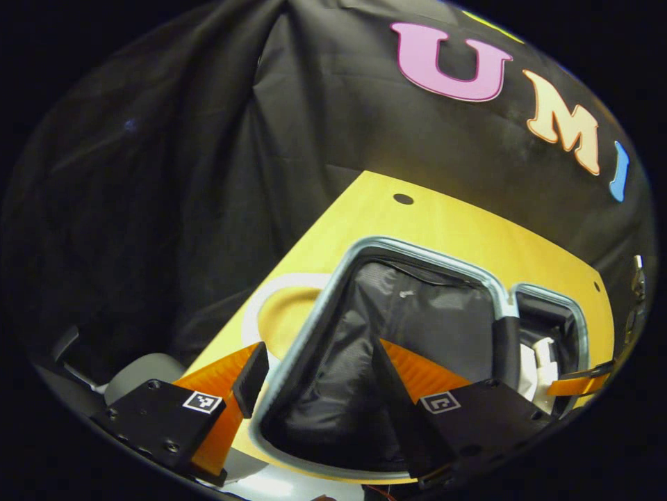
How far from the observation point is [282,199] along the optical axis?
2.327ft

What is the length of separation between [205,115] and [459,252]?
2.468ft

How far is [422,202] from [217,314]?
31.36 inches

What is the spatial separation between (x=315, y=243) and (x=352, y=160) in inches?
14.35

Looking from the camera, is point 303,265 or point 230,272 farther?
point 230,272

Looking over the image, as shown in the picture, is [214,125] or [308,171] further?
[308,171]

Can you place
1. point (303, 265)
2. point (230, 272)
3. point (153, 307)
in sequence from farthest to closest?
point (230, 272) → point (153, 307) → point (303, 265)

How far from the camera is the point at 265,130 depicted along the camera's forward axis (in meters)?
0.546

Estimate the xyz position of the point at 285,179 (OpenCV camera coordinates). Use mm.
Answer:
(-149, -255, 663)

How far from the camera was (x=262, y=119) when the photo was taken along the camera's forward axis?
0.518 m

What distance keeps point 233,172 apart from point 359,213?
394mm

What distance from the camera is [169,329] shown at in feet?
1.867

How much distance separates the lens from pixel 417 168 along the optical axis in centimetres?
56.8

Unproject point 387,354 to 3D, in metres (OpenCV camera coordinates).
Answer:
(0.033, 0.071, 0.119)

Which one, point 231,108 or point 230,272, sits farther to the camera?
point 230,272

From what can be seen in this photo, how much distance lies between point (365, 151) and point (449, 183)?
0.877 feet

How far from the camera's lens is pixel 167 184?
0.417 m

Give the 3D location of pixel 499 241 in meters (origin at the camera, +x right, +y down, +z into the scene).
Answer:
(0.514, -0.033, 0.545)

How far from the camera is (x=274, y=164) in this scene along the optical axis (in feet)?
2.056

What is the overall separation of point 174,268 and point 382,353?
64.5 cm

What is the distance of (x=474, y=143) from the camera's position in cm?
44.4

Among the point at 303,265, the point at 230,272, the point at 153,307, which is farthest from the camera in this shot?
the point at 230,272

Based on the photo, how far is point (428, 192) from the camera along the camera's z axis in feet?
2.117
